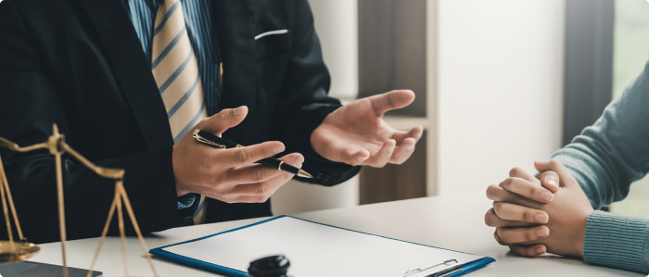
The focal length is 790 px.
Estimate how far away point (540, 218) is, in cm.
82.4
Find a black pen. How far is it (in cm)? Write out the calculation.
Location: (231, 144)
Endpoints: (192, 133), (312, 177)
Span in pixels = sqrt((312 - 192)^2 + (177 - 133)^2) = 128 px
Real span ≈ 13.3 cm
Depth = focal length * real span / span in pixels = 790 * 13.3 / 128 = 82.1 cm
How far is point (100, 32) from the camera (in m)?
1.003
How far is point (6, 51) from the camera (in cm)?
97.9
